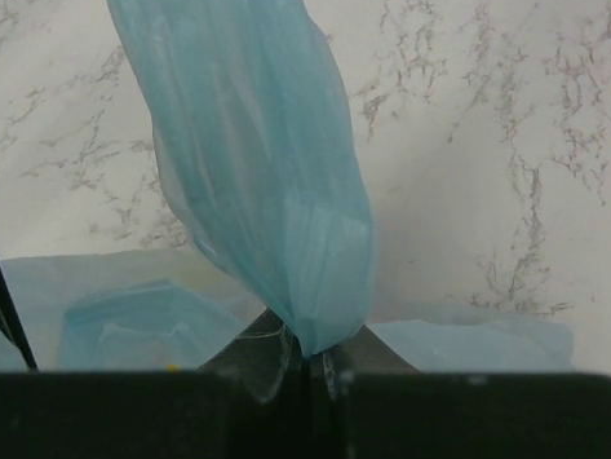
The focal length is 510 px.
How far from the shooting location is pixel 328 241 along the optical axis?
0.085 metres

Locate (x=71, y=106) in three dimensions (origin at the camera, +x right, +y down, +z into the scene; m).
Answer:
(-0.224, -0.118, 0.482)

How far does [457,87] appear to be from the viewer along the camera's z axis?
0.440 metres

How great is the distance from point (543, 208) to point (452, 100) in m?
0.122

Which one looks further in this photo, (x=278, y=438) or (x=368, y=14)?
(x=368, y=14)

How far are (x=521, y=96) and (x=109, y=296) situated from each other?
37.8cm

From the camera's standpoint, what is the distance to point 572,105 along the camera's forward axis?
419mm

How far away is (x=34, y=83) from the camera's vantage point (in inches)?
19.68

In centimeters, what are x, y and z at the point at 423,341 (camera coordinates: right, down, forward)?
(8.3, 7.9, 35.9)

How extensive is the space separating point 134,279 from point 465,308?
0.253 m

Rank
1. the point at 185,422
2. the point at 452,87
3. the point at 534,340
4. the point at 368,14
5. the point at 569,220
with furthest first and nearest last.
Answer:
the point at 368,14, the point at 452,87, the point at 569,220, the point at 534,340, the point at 185,422

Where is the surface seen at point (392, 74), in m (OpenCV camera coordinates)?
(0.079, -0.141, 0.453)

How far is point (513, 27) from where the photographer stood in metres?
0.459

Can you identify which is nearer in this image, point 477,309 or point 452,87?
point 477,309

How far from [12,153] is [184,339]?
25.9 centimetres

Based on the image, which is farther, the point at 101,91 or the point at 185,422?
the point at 101,91

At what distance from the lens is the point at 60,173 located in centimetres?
45.3

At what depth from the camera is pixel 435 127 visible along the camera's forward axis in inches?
16.78

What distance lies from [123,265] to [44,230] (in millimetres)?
84

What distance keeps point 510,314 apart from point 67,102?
43.7 centimetres

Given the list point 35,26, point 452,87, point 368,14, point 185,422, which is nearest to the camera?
point 185,422

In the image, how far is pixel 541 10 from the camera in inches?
18.23

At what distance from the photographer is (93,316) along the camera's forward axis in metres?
0.384
